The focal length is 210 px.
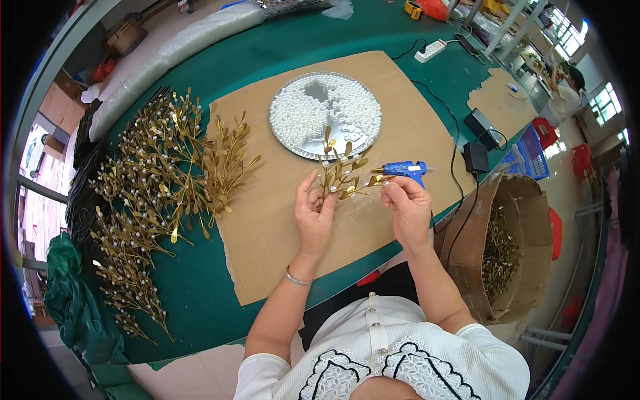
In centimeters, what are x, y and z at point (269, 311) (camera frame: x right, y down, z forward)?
(-9.3, 20.1, 31.2)

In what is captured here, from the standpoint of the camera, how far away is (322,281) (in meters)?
0.380

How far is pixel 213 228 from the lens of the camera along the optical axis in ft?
1.297

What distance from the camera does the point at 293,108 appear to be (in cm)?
44.8

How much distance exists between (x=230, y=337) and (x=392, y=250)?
409mm

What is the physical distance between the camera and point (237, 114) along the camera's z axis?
470 millimetres

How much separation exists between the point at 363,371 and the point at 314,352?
8.4 centimetres

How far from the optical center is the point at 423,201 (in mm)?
281

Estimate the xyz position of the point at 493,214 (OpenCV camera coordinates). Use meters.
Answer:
(0.803, 0.083, 0.714)

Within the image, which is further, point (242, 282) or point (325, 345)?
point (242, 282)

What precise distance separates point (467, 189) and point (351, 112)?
1.150 ft

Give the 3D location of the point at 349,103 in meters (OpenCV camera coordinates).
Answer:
(0.066, -0.222, 0.452)

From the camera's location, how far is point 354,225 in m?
0.404

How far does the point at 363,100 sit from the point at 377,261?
37.6 centimetres

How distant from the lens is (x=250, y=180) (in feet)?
1.371

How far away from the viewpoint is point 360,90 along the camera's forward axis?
46.9 centimetres

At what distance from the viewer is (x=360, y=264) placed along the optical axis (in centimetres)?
39.4

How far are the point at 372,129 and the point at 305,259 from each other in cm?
31.4

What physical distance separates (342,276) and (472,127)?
57.2 centimetres
